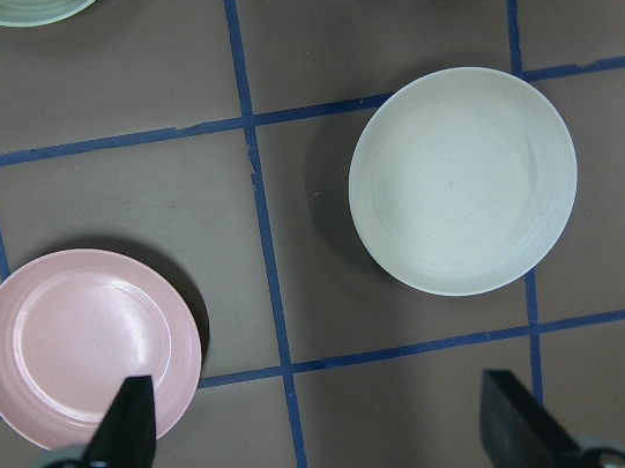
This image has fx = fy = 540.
[INFO] Euclidean distance to the white plate at (462, 176) from fingertips (mm): 371
[INFO] the pink plate at (80, 320) lateral offset (mm): left 194
